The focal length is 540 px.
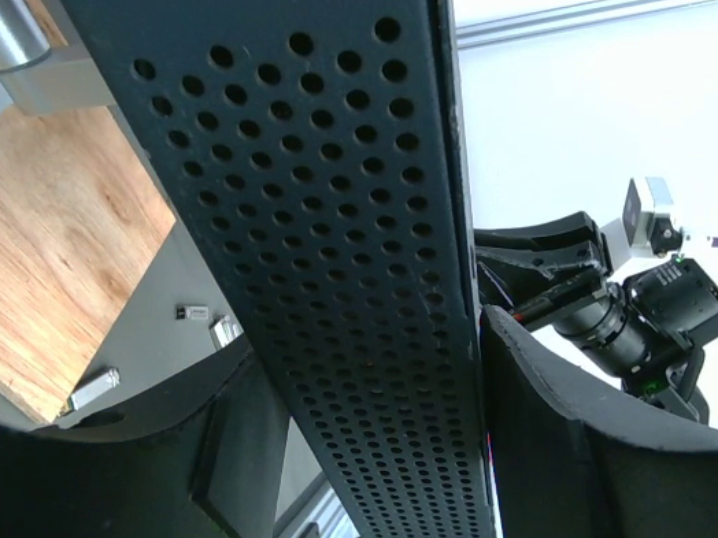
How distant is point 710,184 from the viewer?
852 millimetres

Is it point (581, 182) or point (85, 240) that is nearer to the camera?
point (85, 240)

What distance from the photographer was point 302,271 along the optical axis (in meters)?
0.088

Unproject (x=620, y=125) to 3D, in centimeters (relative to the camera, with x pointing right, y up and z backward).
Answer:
(43.9, 24.2, -86.9)

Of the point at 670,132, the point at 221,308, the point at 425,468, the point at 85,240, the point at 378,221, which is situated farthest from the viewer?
the point at 670,132

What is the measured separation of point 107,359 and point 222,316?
177 millimetres

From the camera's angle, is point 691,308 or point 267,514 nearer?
point 267,514

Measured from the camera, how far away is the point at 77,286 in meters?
0.406

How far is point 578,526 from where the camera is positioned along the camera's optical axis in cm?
6.8

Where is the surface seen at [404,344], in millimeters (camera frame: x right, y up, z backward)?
(9, -14, -99)

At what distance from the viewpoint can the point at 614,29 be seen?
856 millimetres

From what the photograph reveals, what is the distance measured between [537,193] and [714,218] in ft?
0.959

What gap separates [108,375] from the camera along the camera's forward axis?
0.436 meters

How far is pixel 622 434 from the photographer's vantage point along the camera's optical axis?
6.3 centimetres

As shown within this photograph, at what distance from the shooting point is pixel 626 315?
1.443ft

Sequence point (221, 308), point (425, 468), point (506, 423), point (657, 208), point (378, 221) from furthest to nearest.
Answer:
point (221, 308) → point (657, 208) → point (425, 468) → point (506, 423) → point (378, 221)

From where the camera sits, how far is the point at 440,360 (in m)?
0.102

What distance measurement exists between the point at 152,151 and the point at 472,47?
0.939m

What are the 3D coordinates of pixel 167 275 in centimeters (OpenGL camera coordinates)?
(-18.5, -0.6, -52.8)

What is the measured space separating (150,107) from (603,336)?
0.441 metres

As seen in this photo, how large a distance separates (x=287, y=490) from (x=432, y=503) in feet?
2.110

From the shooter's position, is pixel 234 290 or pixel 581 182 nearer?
pixel 234 290

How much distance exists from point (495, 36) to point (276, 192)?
92.7 centimetres
